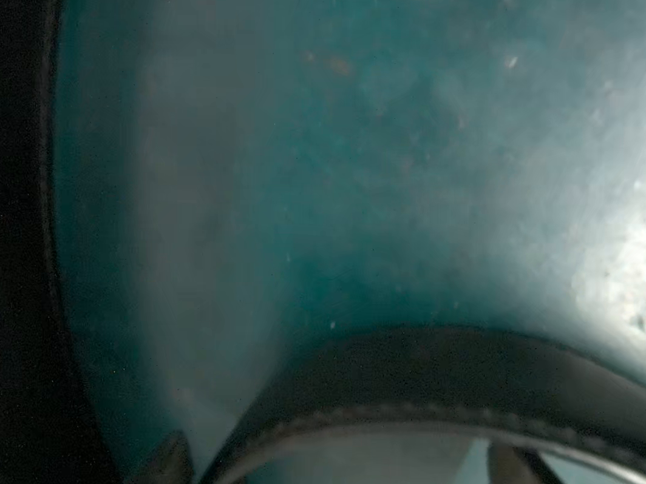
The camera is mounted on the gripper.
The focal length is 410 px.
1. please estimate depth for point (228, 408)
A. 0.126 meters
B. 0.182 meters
A
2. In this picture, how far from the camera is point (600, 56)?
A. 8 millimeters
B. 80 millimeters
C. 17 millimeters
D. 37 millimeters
B
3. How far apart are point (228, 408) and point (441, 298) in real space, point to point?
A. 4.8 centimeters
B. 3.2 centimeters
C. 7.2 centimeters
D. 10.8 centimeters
C
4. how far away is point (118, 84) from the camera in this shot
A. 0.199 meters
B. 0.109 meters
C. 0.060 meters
B
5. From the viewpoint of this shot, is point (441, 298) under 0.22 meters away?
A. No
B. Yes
B
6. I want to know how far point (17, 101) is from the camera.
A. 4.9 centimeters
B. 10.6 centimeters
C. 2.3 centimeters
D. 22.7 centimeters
B
